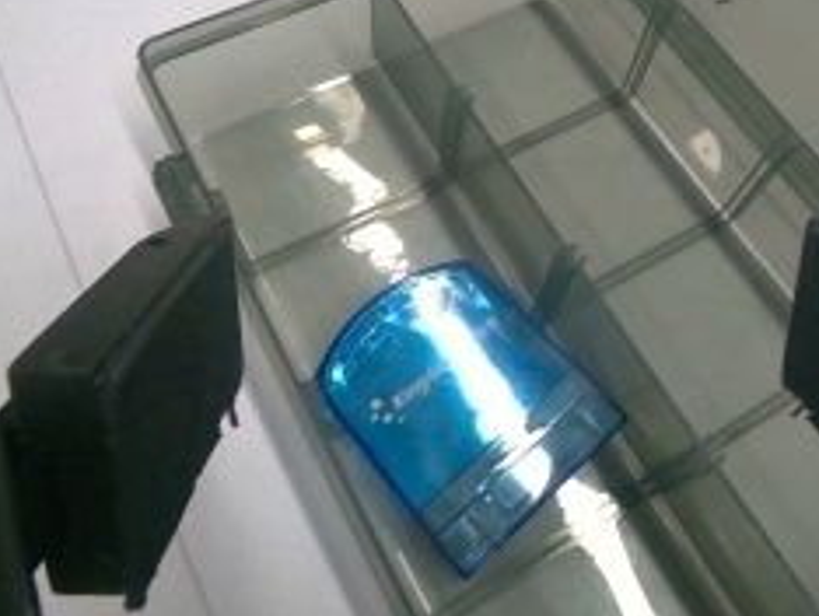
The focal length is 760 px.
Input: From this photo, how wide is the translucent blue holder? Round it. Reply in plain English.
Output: About 6 cm, judging by the image.
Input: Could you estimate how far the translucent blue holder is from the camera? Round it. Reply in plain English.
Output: The depth is 17 cm.
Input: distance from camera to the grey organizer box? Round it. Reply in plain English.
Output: The depth is 23 cm.
